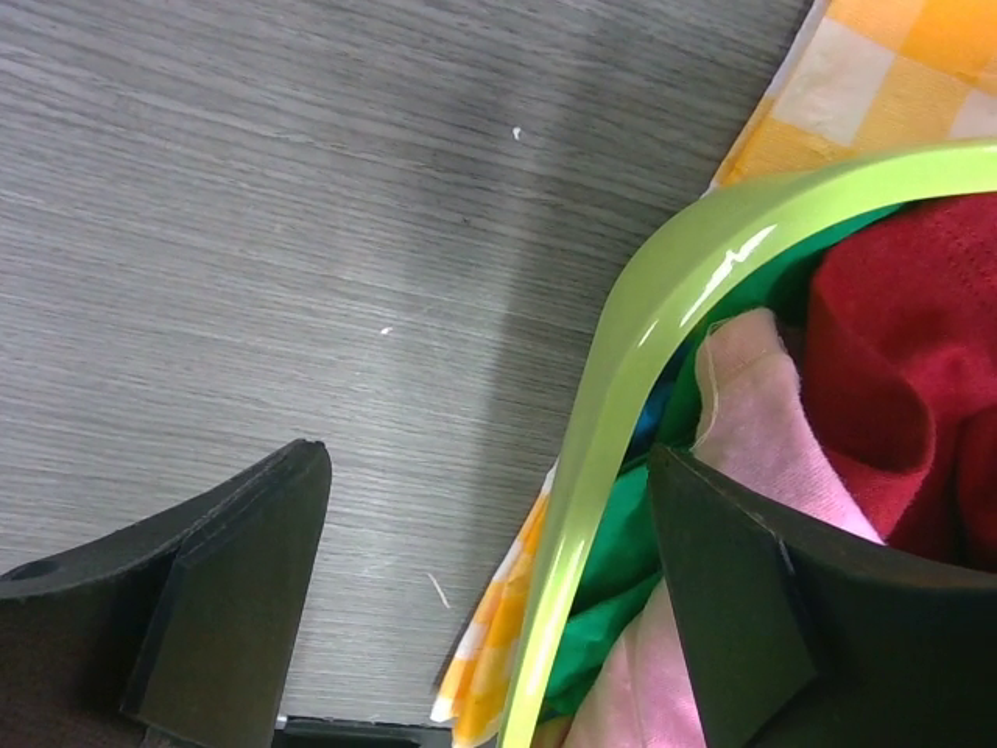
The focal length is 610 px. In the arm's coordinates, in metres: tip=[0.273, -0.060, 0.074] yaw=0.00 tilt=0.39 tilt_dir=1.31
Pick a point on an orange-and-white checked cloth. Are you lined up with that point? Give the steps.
Orange-and-white checked cloth: pixel (877, 74)
Going straight down, the gripper lands at: (468, 343)
Error right in the picture ≈ 0.114 m
Error up in the picture ≈ 0.081 m
Picture right, in the arm's axes = (cos(yaw), sin(yaw)) = (cos(0.00), sin(0.00)) = (1.000, 0.000)
Picture up, in the arm's axes = (-sin(yaw), cos(yaw)) = (0.000, 1.000)
Move = error right · picture right + error up · picture up = 0.114 · (1.000, 0.000) + 0.081 · (0.000, 1.000) = (0.114, 0.081) m
Goal = tip + move = (0.273, -0.060) + (0.114, 0.081) = (0.387, 0.021) m
Distance to move = √(0.114² + 0.081²) = 0.140 m
Lined up (within 0.02 m)? 0.140 ≥ 0.02, so no
